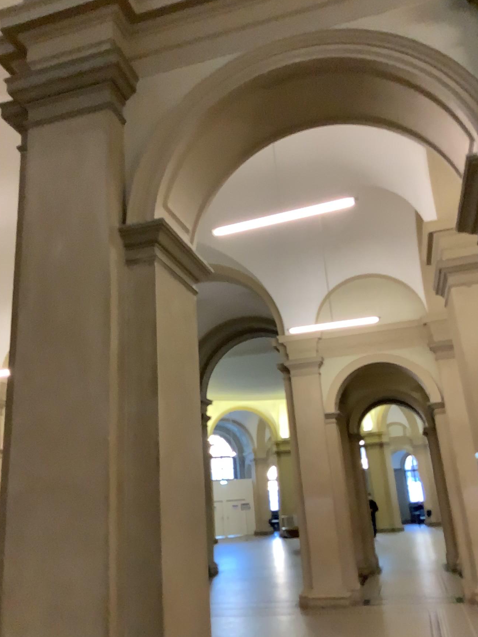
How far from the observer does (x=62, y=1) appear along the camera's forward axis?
3480mm

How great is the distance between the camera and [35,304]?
310 cm

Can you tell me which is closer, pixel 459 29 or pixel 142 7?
pixel 459 29

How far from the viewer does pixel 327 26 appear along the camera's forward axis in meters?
3.29

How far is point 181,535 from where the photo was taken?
2957mm

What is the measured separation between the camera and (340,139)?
3.83 meters

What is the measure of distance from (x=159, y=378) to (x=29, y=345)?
0.70 meters

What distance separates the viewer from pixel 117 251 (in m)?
3.19

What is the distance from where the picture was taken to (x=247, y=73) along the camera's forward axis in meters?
3.31

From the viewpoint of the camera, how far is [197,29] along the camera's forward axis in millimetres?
3490

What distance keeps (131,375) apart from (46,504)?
73cm

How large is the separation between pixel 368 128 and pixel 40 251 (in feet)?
7.11

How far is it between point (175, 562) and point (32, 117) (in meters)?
2.67

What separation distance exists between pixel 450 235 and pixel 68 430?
2434 mm

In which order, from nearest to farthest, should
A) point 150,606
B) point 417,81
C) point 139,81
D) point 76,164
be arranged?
point 150,606 → point 417,81 → point 76,164 → point 139,81

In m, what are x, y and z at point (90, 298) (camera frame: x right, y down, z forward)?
(-0.78, -0.10, 3.00)

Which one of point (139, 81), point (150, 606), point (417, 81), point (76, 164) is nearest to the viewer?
point (150, 606)

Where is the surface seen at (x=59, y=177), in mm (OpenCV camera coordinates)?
(-1027, -808, 3279)

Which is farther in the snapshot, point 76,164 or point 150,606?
point 76,164

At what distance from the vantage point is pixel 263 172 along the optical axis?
13.3ft

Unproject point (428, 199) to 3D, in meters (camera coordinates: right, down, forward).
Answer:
(1.13, -0.71, 3.44)

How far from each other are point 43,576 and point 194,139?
249 centimetres

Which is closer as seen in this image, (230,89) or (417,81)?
(417,81)
